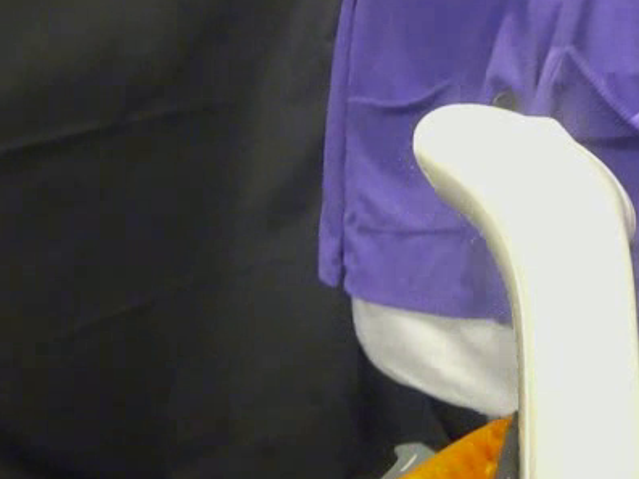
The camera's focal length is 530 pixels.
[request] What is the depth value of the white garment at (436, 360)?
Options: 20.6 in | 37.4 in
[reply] 20.6 in
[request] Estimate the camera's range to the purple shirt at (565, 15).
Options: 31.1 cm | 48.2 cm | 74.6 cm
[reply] 31.1 cm
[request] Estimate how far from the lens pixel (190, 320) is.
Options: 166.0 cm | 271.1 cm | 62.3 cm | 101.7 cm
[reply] 101.7 cm
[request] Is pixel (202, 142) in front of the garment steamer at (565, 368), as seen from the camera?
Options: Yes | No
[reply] No
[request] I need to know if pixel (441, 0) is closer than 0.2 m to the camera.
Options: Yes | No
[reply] No
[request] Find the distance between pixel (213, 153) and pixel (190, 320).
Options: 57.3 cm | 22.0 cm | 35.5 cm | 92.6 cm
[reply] 35.5 cm
